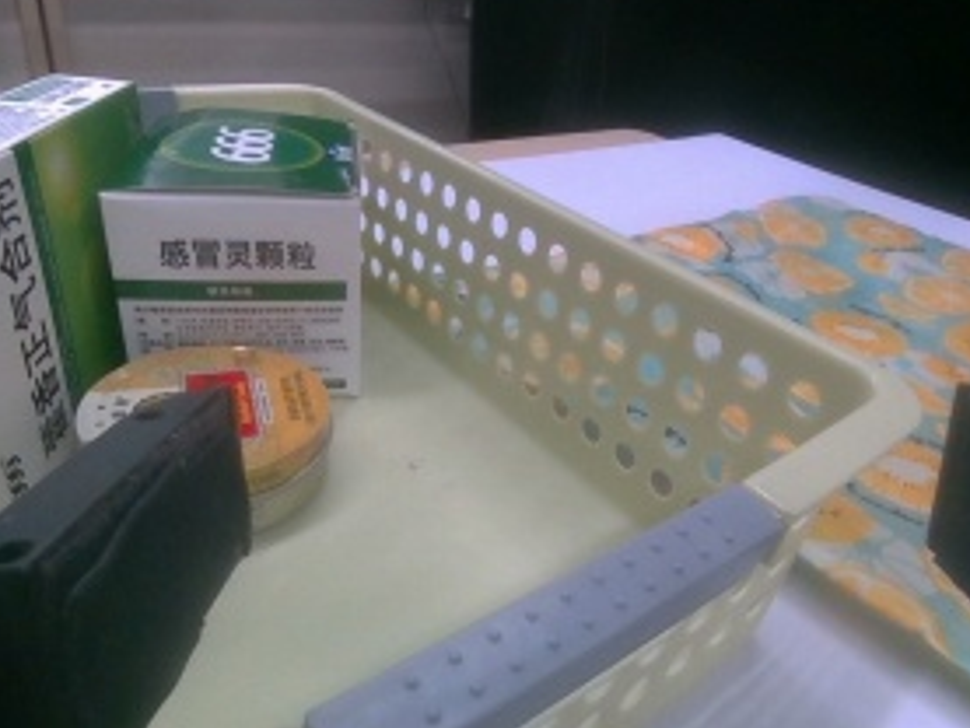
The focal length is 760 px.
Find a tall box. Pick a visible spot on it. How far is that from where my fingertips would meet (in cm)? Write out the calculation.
Where the fingertips would meet: pixel (580, 411), depth ≈ 11.2 cm
Tall box: pixel (236, 208), depth ≈ 23.0 cm
Forward = object depth − fingertip depth = 23.0 − 11.2 = 11.8 cm
Right of the fingertips ≈ -9.3 cm
Down from the fingertips ≈ -5.5 cm
Straight-line distance = √(forward² + right² + down²) = √(11.8² + (-9.3)² + (-5.5)²) = 16.0 cm
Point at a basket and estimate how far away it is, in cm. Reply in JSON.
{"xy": [597, 414], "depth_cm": 23.9}
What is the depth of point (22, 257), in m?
0.196
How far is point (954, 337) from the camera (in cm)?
37.6
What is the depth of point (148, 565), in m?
0.072
